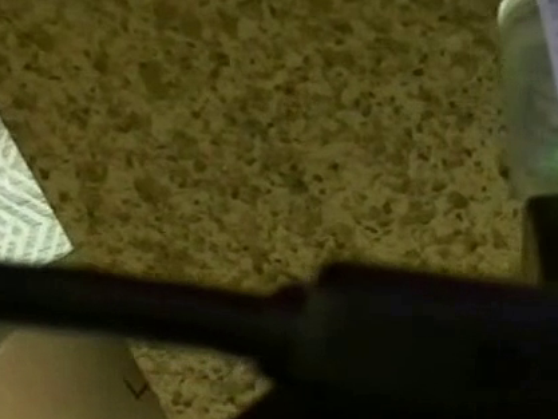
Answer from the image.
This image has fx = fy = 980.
Relative to the camera, the spot at pixel (244, 23) sits at a depth of 27.1 centimeters.
In this photo, of the spot at pixel (537, 48) and the spot at pixel (295, 79), the more distant one is the spot at pixel (295, 79).
Relative to the camera, the spot at pixel (188, 58) sits at a depth of 28.1 centimeters.
The range from the camera to the spot at pixel (456, 101) is 25.9 centimeters.
The spot at pixel (183, 130) lies at roughly 29.2 centimeters from the camera.
From the spot at pixel (188, 58) to the spot at pixel (295, 79) it is 3.1 centimeters.
